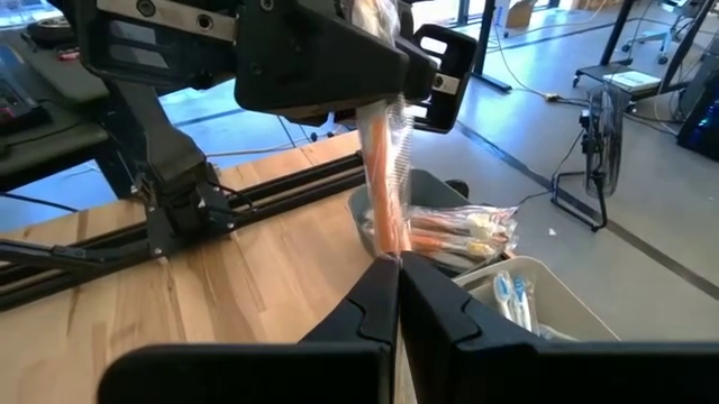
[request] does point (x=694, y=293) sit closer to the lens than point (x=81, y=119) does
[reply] nope
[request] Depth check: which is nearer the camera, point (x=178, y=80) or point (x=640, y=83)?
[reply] point (x=178, y=80)
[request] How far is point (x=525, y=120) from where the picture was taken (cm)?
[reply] 259.9 centimetres
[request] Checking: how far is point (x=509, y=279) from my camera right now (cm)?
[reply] 41.1 centimetres
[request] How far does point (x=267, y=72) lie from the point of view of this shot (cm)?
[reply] 14.6 centimetres
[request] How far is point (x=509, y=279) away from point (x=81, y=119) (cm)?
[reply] 86.5 centimetres
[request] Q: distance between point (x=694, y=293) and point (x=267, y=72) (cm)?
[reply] 197.6 centimetres
